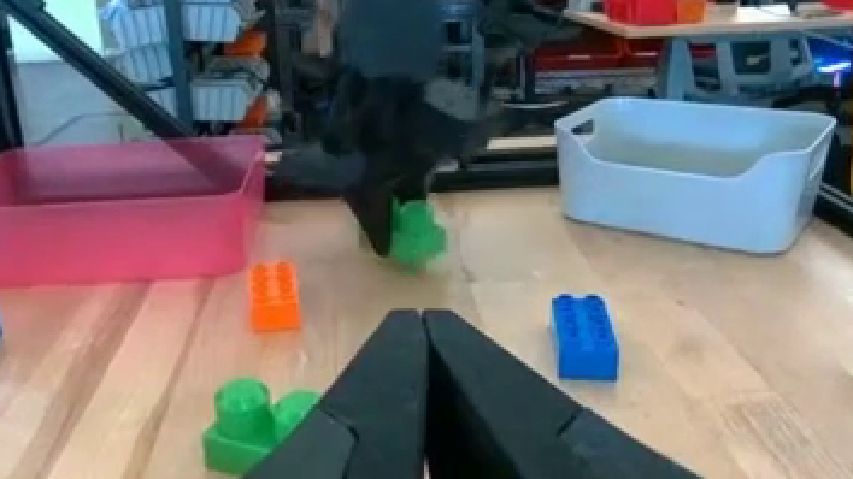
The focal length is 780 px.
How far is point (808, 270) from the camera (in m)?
0.541
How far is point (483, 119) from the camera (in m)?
0.516
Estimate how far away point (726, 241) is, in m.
0.574
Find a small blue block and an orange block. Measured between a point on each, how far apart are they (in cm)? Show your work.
Small blue block: at (584, 323), depth ≈ 45.0 cm
Orange block: at (273, 275), depth ≈ 53.5 cm
Difference in the image plane ≈ 18.8 cm
Depth difference = 53.5 − 45.0 = 8.5 cm
Distance = √(difference in the image plane² + depth difference²) = √(18.8² + 8.5²) = 20.6 cm
